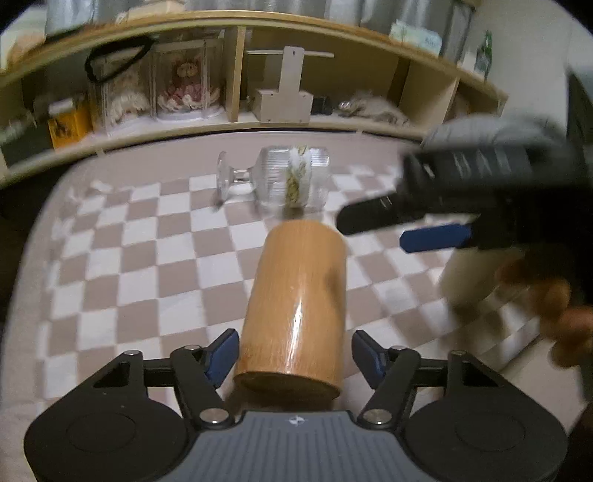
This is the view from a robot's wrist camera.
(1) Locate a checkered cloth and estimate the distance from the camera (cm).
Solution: x=148, y=241, 26.2 cm
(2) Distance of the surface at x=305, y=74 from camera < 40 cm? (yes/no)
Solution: no
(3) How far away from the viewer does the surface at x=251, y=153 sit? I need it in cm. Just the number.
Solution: 51.0
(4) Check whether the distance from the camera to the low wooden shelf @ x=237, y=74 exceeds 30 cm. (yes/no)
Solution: yes
